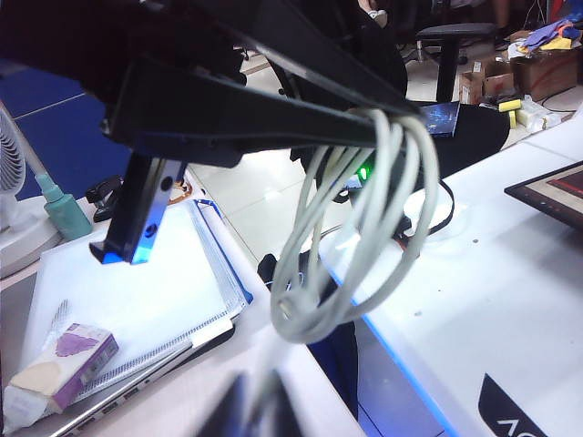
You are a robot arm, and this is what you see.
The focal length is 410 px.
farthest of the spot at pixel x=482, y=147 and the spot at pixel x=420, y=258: spot at pixel x=482, y=147
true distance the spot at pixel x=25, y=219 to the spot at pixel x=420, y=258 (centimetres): 65.2
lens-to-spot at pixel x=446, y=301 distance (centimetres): 39.3
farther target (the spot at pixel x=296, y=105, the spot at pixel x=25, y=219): spot at pixel x=25, y=219
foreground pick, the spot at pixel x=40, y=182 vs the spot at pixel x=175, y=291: spot at pixel x=175, y=291
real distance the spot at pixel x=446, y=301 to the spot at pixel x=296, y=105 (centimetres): 32.3
